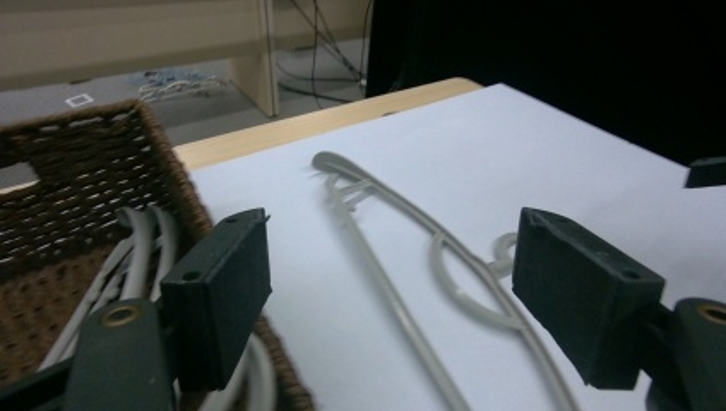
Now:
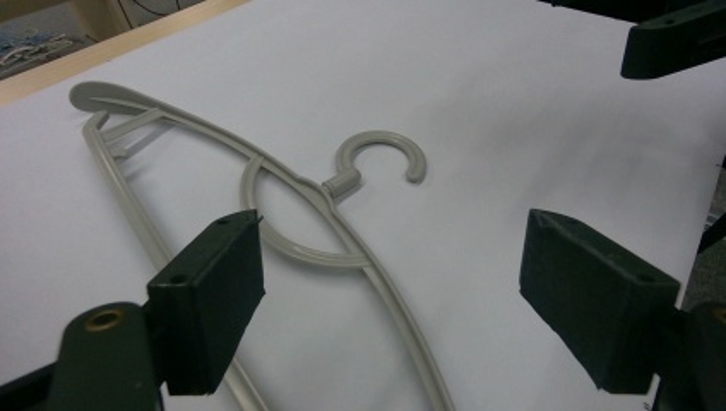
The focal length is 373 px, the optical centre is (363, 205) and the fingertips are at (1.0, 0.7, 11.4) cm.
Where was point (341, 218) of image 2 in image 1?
[504, 290]
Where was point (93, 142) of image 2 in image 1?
[333, 196]
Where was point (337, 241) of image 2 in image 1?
[499, 307]
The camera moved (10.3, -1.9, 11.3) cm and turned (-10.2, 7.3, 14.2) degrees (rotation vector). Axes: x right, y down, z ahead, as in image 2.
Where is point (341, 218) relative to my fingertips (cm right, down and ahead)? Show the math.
Same point in image 1: (504, 290)
Lens distortion: small
With the camera's turn undone = (504, 290) rotated by (10.2, -7.3, -14.2) degrees = (458, 192)
Disparity in x = 458 - 341 = 117 px
Pixels from centre = 458 - 363 = 95 px
Depth = (focal length * move right - pixels from centre * move ahead) / disparity = (373 * 10.3 - 95 * 11.3) / 117 = (3841.9 - 1073.5) / 117 = 2768.4 / 117 = 23.7 cm
Right of the camera = (x - centre x) * depth / focal length = (341 - 363) * 23.7 / 373 = -1.4 cm
Down from the camera = (y - centre y) * depth / focal length = (218 - 205) * 23.7 / 373 = 0.8 cm
Offset = (right, down, depth) - fingertips = (-1.4, 0.8, 23.7) - (1.0, 0.7, 11.4) = (-2.4, 0.1, 12.3) cm
Between the fingers? no
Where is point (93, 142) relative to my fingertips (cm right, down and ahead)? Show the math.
Same point in image 1: (333, 196)
Lens distortion: small
With the camera's turn undone = (333, 196) rotated by (10.2, -7.3, -14.2) degrees = (274, 142)
Disparity in x = 274 - 93 = 181 px
Pixels from centre = 274 - 363 = -89 px
Depth = (focal length * move right - pixels from centre * move ahead) / disparity = (373 * 10.3 - (-89) * 11.3) / 181 = (3841.9 - (-1005.7)) / 181 = 4847.6 / 181 = 26.8 cm
Right of the camera ~ -19.6 cm
Down from the camera ~ -4.6 cm
Offset = (right, down, depth) - fingertips = (-19.6, -4.6, 26.8) - (1.0, 0.7, 11.4) = (-20.6, -5.3, 15.4) cm
Between the fingers? no
